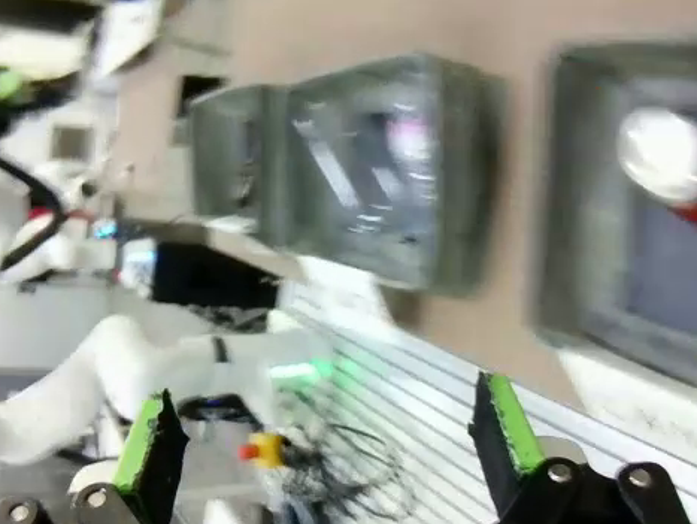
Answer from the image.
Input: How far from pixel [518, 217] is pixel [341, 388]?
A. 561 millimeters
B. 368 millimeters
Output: A.
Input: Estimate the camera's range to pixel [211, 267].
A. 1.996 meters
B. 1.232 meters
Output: A.
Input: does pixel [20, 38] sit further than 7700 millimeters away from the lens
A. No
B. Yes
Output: A.
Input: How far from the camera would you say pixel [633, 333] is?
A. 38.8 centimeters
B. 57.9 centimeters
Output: A.
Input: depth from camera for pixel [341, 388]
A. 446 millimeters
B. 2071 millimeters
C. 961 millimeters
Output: C.
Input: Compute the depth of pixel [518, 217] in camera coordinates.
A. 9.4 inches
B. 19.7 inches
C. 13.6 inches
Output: B.
